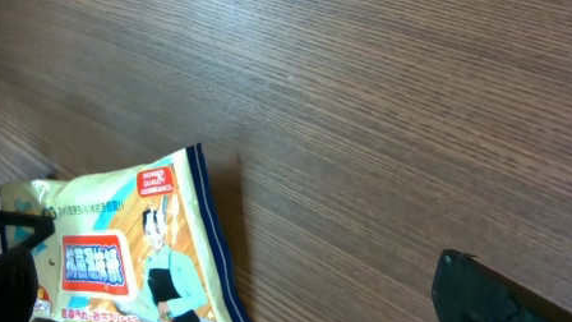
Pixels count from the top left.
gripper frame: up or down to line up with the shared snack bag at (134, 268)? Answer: Down.
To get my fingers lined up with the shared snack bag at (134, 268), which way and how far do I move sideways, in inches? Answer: Left by 3 in.
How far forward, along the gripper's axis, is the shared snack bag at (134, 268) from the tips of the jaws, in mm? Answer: 155 mm.
